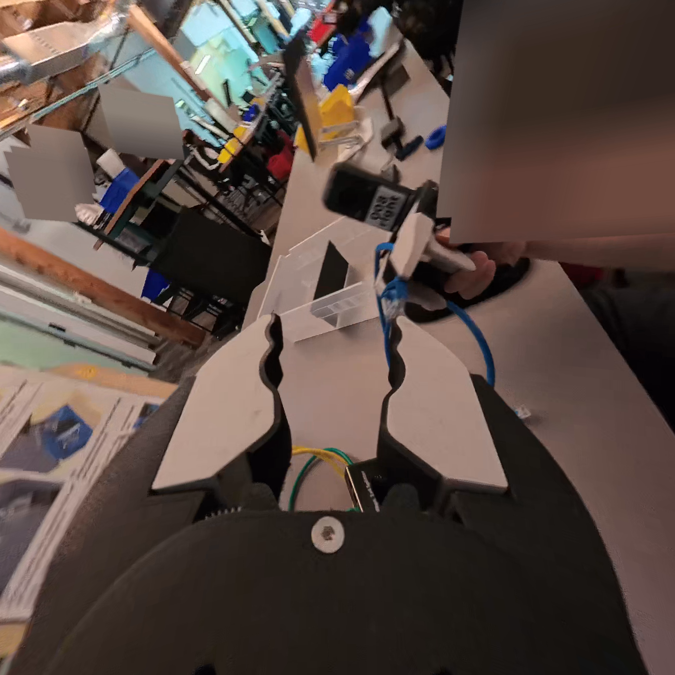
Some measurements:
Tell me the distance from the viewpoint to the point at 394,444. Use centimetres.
Around 7.0 cm.
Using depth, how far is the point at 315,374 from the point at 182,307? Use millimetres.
Around 4685 mm.
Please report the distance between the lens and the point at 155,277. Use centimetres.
Around 218.4 cm.
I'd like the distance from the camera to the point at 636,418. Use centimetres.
Around 24.6 cm.
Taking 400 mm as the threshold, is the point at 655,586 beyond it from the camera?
No.
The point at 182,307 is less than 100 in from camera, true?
No.
